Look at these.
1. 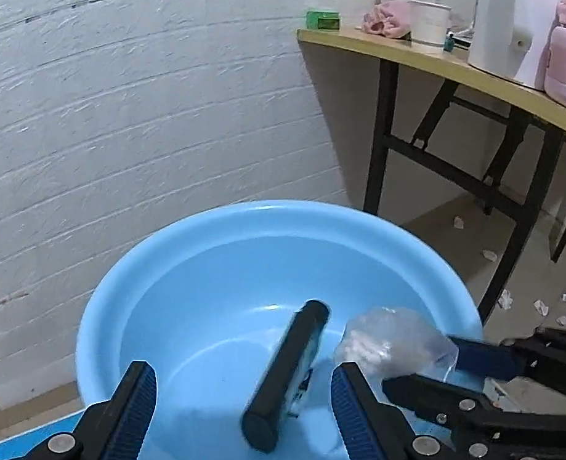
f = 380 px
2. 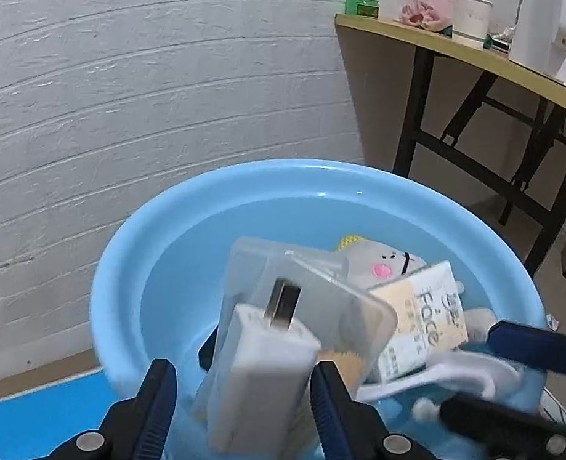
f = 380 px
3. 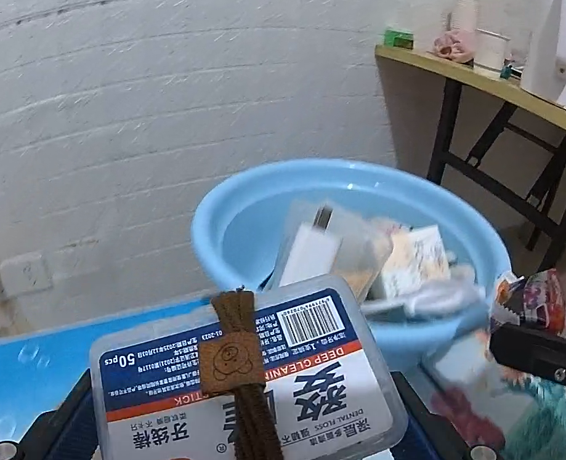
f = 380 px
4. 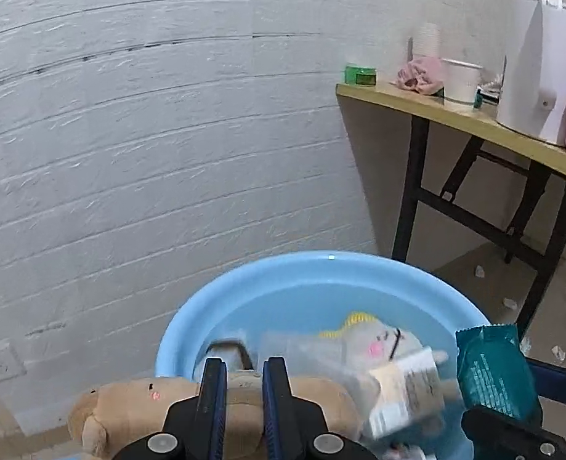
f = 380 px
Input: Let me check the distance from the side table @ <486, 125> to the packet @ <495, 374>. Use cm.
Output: 45.8 cm
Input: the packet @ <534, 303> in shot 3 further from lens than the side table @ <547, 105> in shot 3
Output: no
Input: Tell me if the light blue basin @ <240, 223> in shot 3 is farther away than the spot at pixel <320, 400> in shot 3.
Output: yes
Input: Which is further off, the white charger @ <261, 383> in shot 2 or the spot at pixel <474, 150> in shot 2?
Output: the spot at pixel <474, 150> in shot 2
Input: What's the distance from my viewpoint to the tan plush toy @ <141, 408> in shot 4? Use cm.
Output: 11.2 cm
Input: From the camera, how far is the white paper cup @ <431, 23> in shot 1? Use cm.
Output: 48.4 cm
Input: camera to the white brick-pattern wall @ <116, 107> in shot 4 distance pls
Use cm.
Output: 54.8 cm
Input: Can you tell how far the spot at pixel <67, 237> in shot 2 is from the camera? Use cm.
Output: 60.7 cm
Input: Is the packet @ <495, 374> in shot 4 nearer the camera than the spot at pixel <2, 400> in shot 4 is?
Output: yes
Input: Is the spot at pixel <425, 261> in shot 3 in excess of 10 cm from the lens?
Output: yes
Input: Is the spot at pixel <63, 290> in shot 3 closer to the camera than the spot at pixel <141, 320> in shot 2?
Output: no
